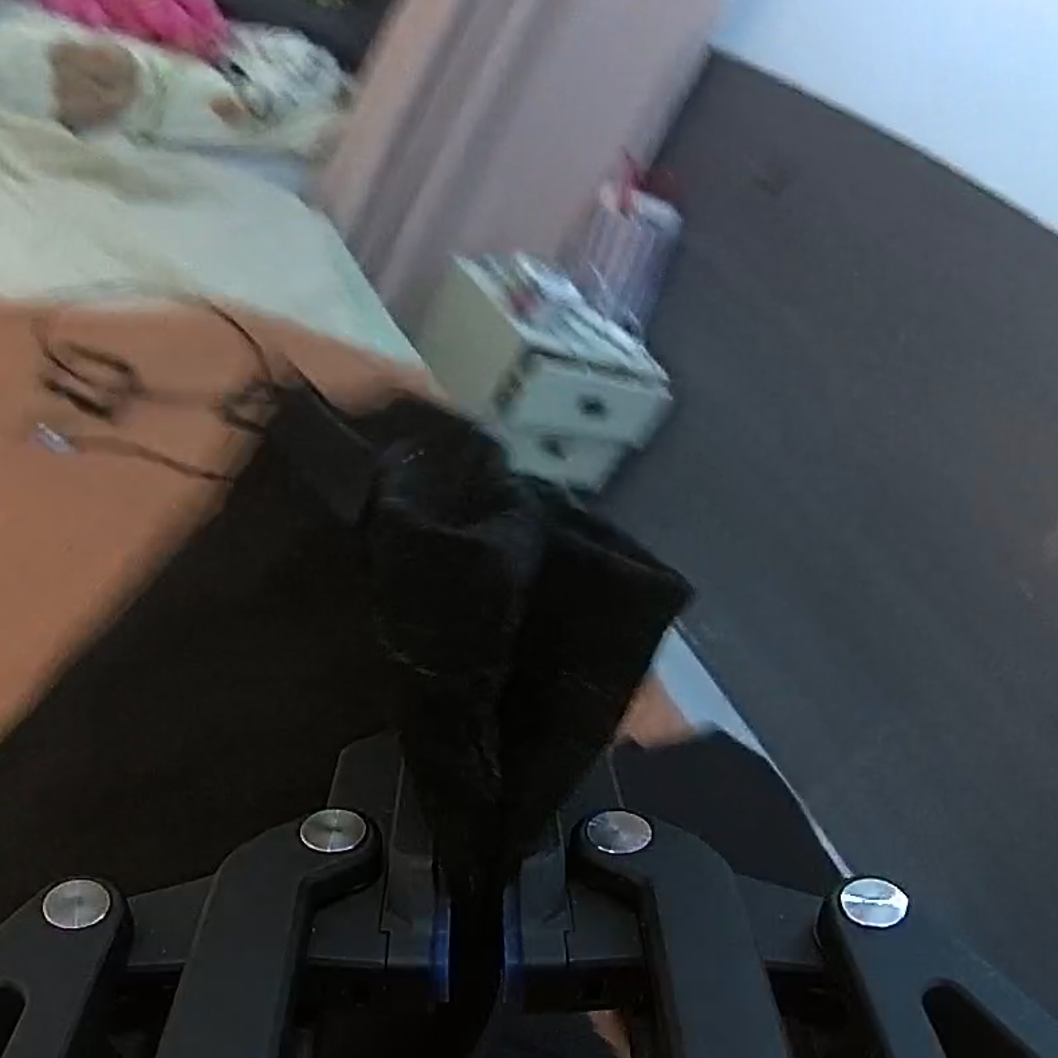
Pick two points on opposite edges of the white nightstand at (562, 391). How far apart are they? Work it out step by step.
Physical size: about 55.6 cm
Edges: (446, 275), (626, 455)
Size in pixels = sqrt((626 - 446)^2 + (455 - 275)^2) = 255 px
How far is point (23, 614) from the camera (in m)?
0.531
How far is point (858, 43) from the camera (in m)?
1.470
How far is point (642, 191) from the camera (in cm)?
180.3
